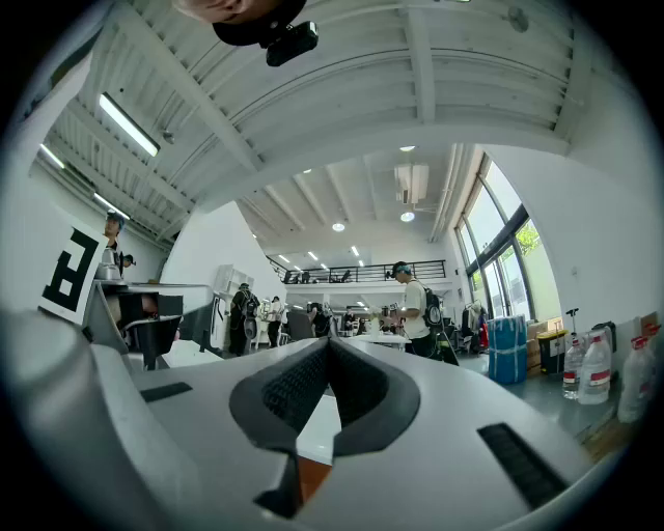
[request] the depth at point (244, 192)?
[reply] 1.78 meters
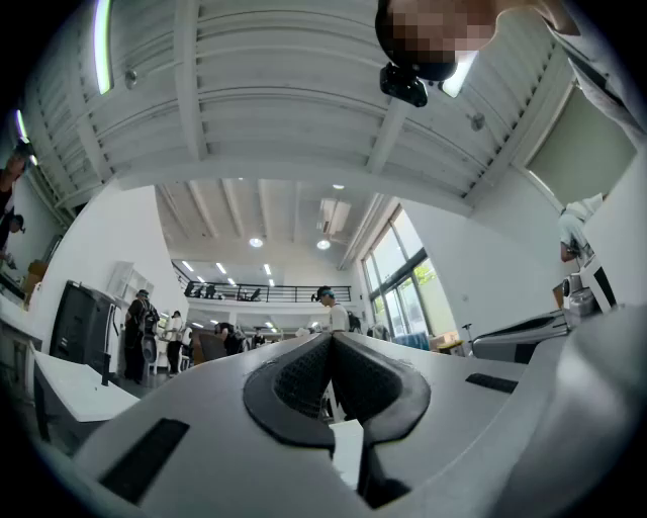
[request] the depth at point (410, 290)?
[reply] 3.79 meters
